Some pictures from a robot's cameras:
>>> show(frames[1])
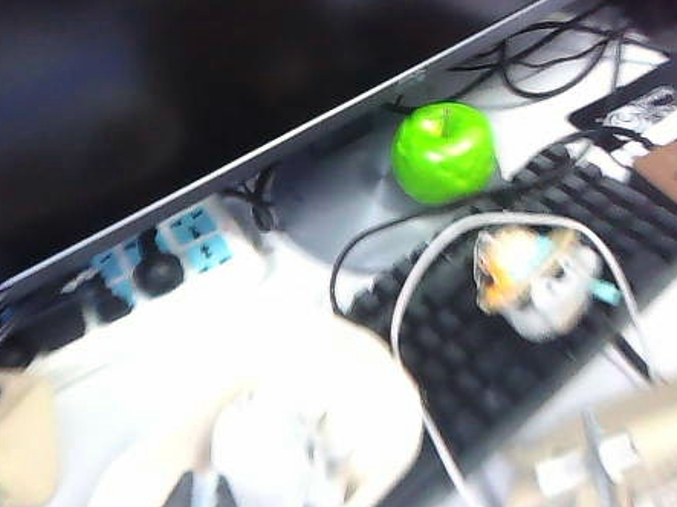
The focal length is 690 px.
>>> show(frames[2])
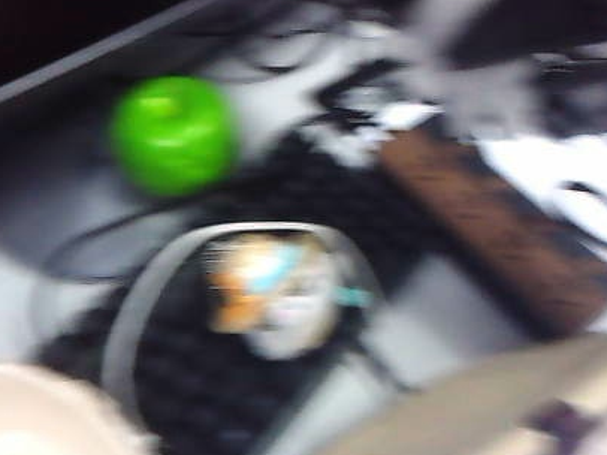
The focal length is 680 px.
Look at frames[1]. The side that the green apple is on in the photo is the right.
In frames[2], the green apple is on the left.
